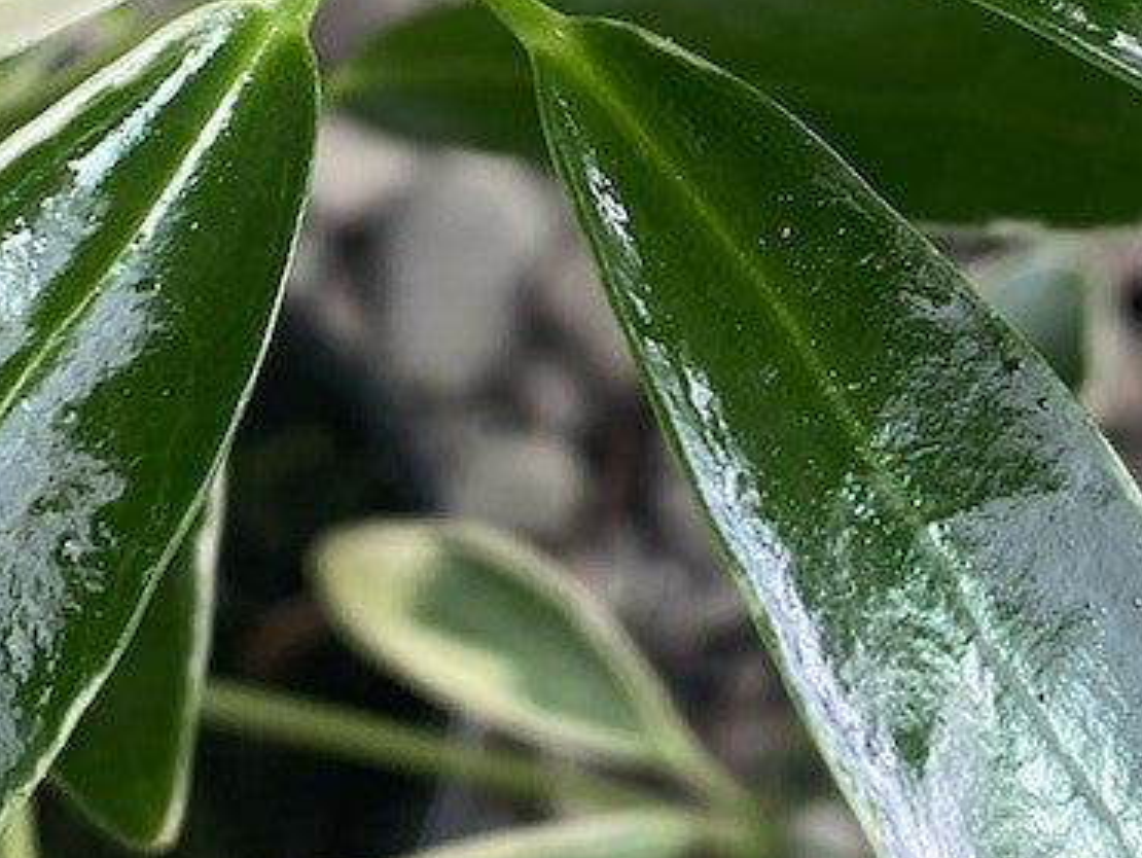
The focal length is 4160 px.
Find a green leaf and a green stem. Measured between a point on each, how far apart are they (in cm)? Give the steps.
Green leaf: pixel (1029, 702), depth ≈ 21.9 cm
Green stem: pixel (405, 748), depth ≈ 37.2 cm
Offset in the image plane ≈ 5.0 cm
Depth offset = 37.2 - 21.9 = 15.3 cm
Total distance = √(offset in the image plane² + depth offset²) = √(5.0² + 15.3²) = 16.1 cm
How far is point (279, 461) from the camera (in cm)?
41.1
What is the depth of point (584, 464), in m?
0.451
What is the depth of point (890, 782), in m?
0.217
